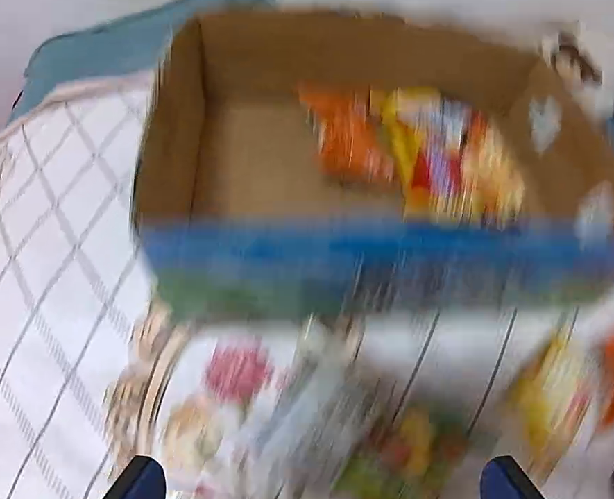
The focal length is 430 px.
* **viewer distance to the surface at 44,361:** 0.273 m
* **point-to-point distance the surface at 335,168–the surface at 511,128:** 0.228 m
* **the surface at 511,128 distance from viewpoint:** 0.424 m
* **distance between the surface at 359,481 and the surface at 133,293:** 0.215 m
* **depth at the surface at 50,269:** 0.313 m
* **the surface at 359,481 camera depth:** 0.251 m
